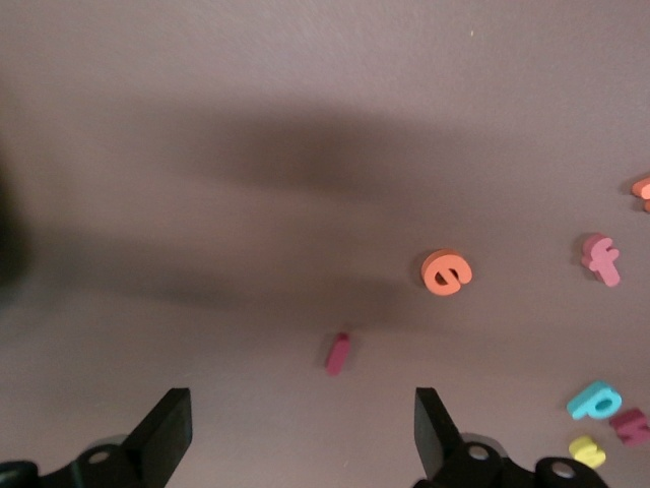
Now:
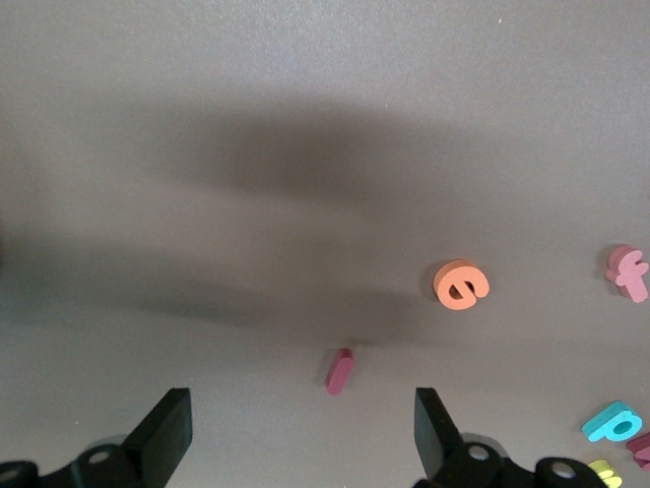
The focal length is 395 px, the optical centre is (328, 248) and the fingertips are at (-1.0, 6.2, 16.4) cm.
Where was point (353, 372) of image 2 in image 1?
[350, 355]
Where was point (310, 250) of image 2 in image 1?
[309, 242]
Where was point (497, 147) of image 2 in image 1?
[474, 146]
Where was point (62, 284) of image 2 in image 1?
[83, 275]
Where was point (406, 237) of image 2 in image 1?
[395, 228]
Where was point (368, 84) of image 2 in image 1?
[354, 92]
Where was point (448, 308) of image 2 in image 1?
[434, 294]
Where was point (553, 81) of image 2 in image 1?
[522, 86]
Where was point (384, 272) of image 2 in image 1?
[376, 261]
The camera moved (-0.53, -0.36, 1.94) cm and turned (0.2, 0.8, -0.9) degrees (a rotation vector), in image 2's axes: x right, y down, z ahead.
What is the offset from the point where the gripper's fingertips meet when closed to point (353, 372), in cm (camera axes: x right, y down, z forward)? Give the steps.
In image 1: (350, 355)
Lens distortion: small
Corrected for the turn = (350, 355) rotated by (-0.2, -0.8, 0.9) degrees = (343, 357)
Parallax in y = 357 - 372 = -15 px
Pixels from centre = 357 - 248 = 109 px
Depth = (focal length * move down - pixels from centre * move ahead) / parallax = (395 * (-0.36) - 109 * 1.94) / (-15) = (-142.2 - 211.46) / (-15) = -353.66 / (-15) = 23.6 cm
Right of the camera = (x - centre x) * depth / focal length = (353 - 328) * 23.6 / 395 = 1.5 cm
Down from the camera = (y - centre y) * depth / focal length = (372 - 248) * 23.6 / 395 = 7.4 cm
From the fingertips = (right, down, depth) - fingertips = (1.5, 7.4, 23.6) - (-1.0, 6.2, 16.4) = (2.5, 1.2, 7.2) cm
Would the fingertips close on that exact spot? no
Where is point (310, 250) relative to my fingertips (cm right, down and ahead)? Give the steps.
In image 1: (309, 242)
Lens distortion: small
Corrected for the turn = (309, 242) rotated by (-0.2, -0.8, 0.9) degrees = (304, 243)
Parallax in y = 243 - 250 = -7 px, too small to triangulate
Depth ~ 19.2 cm
Right of the camera = (x - centre x) * depth / focal length = (310 - 328) * 19.2 / 395 = -0.9 cm
Down from the camera = (y - centre y) * depth / focal length = (250 - 248) * 19.2 / 395 = 0.1 cm
From the fingertips = (right, down, depth) - fingertips = (-0.9, 0.1, 19.2) - (-1.0, 6.2, 16.4) = (0.1, -6.1, 2.8) cm
Would the fingertips close on that exact spot? no
